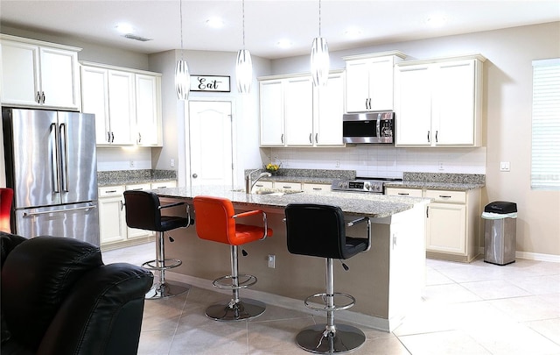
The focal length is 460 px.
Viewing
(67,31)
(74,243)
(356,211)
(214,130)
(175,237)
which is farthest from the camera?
(214,130)

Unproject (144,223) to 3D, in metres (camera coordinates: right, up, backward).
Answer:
(-1.20, -0.40, -4.04)

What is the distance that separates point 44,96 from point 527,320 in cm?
543

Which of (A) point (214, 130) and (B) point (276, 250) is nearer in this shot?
(B) point (276, 250)

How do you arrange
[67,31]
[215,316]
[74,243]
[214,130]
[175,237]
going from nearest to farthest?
[74,243], [215,316], [175,237], [67,31], [214,130]

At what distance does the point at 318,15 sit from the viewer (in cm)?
504

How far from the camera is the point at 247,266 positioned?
4184mm

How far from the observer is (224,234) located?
343 centimetres

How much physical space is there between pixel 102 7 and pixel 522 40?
478cm

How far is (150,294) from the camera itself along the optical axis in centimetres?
430

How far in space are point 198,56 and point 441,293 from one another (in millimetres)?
4681

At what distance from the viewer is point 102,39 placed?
609cm

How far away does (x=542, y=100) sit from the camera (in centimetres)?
540

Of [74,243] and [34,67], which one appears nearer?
[74,243]

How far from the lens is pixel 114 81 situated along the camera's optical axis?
632 centimetres

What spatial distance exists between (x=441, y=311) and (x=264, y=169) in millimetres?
4141

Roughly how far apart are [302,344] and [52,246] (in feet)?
6.19

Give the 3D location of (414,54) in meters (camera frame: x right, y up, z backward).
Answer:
(1.80, 1.65, -6.12)

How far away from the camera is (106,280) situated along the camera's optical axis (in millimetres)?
1834

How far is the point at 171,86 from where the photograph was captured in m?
6.83

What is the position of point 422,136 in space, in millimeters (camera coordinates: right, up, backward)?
(1807, 523, -5793)

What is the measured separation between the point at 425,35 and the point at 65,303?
540 cm

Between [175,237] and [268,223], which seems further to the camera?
[175,237]
